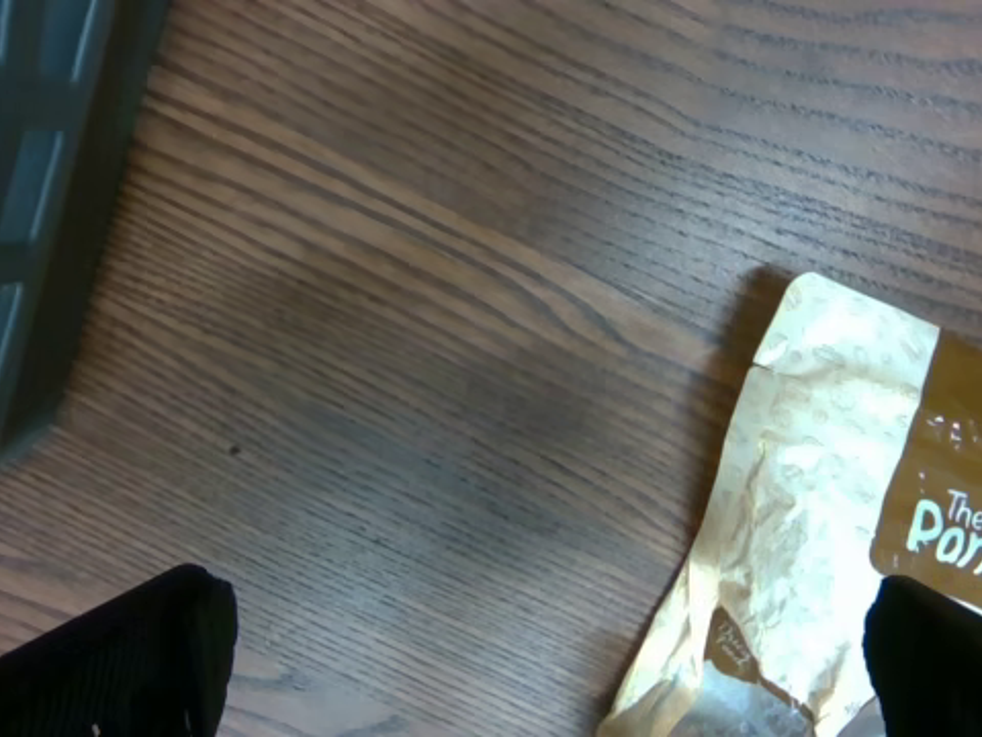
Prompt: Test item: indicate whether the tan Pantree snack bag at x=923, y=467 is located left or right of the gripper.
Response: Looks like right.

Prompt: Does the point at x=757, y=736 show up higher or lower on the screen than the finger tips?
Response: In the image, the point at x=757, y=736 appears lower than the finger tips.

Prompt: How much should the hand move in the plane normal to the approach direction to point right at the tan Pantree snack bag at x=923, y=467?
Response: You'd move 10.0cm to the right and 2.7cm down.

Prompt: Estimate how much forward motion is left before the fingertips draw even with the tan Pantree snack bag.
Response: 7.3cm along the approach axis.

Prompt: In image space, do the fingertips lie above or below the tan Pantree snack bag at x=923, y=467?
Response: In the image, the fingertips are below the tan Pantree snack bag at x=923, y=467.

